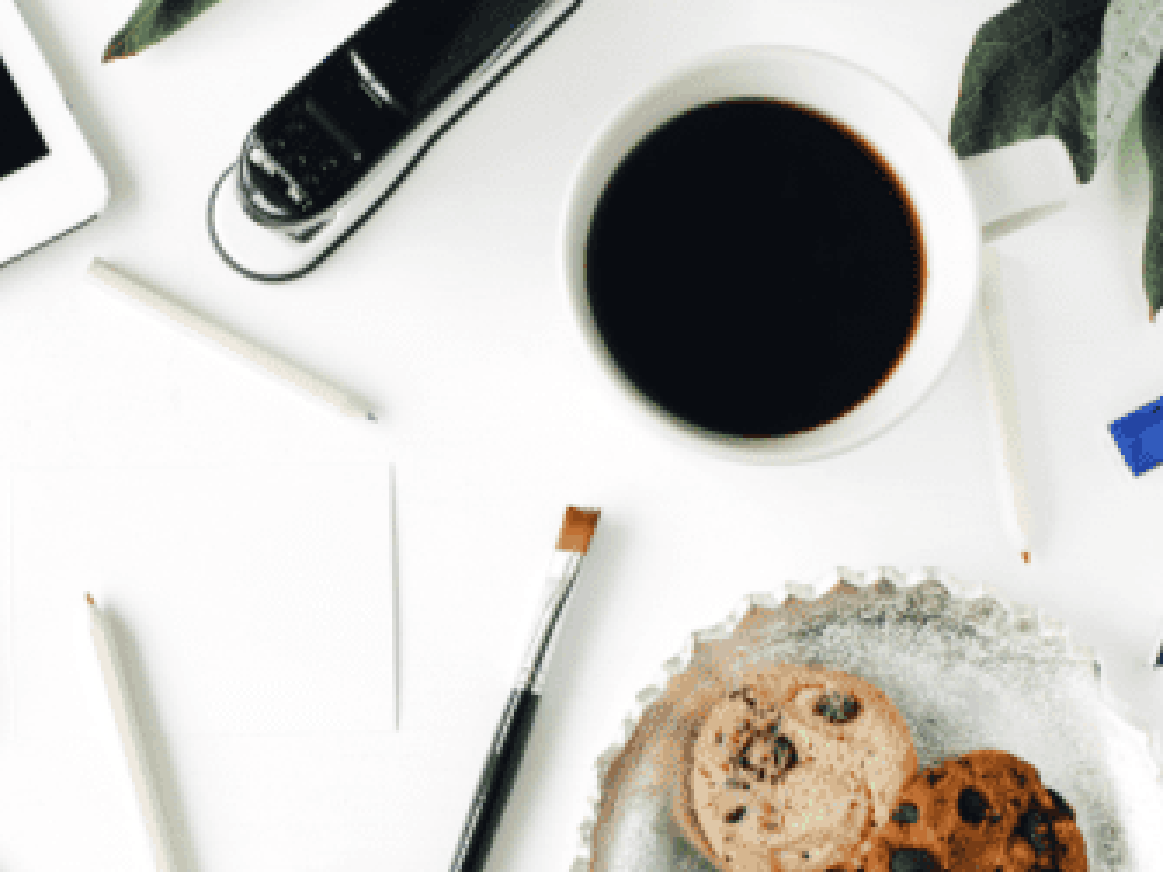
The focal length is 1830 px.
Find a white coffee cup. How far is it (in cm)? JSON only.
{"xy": [900, 151], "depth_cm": 43.6}
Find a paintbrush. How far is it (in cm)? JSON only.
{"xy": [473, 842], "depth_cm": 47.6}
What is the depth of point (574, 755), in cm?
48.6
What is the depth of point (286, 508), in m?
0.48
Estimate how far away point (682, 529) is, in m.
0.48
